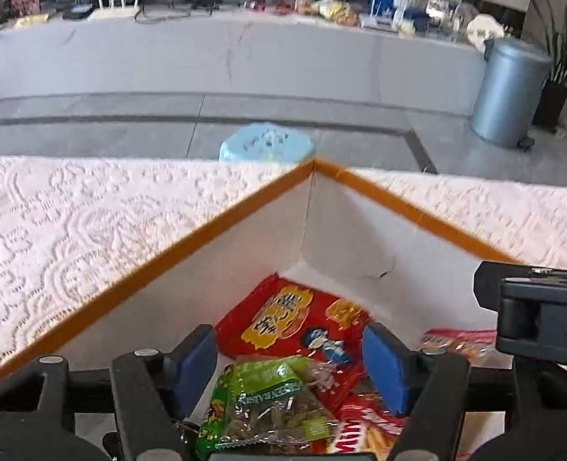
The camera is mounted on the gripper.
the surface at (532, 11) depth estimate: 159 centimetres.
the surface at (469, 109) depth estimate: 165 centimetres.
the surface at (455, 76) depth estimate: 155 centimetres.
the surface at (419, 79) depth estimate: 157 centimetres.
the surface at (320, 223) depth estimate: 36 centimetres.
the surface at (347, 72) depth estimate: 156 centimetres.
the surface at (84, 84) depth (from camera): 154 centimetres.
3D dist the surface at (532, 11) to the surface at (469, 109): 63 centimetres.
